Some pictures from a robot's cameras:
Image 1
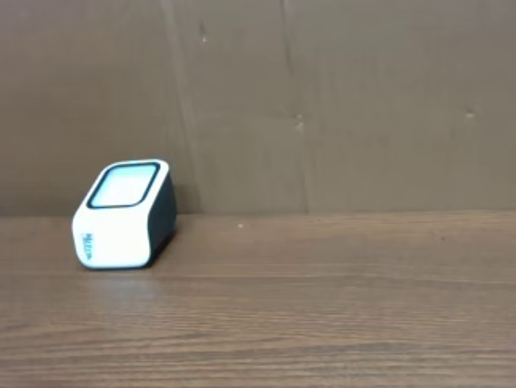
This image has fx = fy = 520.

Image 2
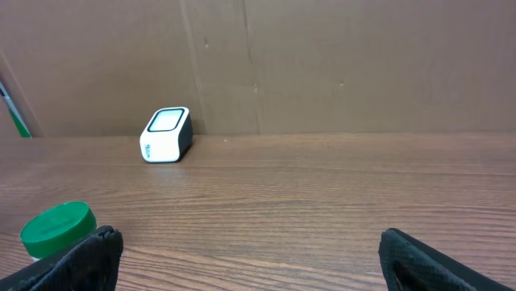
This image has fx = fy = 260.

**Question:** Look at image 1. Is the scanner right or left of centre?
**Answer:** Left

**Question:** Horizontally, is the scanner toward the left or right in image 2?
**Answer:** Left

